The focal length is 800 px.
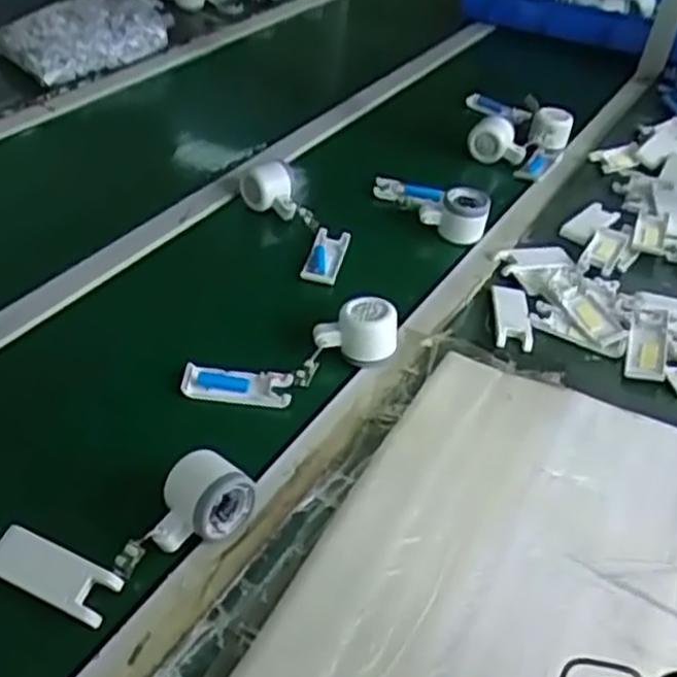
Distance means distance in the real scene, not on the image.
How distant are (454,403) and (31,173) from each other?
76.6 centimetres

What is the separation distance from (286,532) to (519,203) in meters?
0.666

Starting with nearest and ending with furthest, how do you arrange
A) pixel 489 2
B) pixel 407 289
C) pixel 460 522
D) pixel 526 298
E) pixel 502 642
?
pixel 502 642 → pixel 460 522 → pixel 526 298 → pixel 407 289 → pixel 489 2

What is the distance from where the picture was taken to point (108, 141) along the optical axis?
1.264 m

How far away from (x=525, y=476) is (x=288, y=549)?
238 mm

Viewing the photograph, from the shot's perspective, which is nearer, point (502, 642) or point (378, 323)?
point (502, 642)

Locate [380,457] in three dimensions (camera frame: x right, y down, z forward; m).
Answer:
(0.038, 0.107, 0.722)

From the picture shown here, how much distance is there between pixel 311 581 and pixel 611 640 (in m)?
0.232

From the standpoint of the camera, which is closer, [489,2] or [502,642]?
[502,642]

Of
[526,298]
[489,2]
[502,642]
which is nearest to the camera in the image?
[502,642]

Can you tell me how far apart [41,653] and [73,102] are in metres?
0.900

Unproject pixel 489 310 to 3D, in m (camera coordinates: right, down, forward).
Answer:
(0.172, -0.032, 0.918)

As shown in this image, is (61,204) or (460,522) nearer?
(460,522)

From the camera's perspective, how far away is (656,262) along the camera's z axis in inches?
41.51

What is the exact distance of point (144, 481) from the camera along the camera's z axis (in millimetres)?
694

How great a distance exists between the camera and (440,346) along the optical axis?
85.7 centimetres

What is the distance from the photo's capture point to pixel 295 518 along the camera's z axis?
2.176ft

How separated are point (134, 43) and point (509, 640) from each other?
1101mm

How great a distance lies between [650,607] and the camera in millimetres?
642

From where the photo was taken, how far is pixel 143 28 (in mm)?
1308

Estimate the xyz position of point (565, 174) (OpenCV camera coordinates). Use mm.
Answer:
(336, -244, 1208)

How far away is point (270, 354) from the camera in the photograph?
2.739ft

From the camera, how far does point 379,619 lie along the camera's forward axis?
0.606 meters
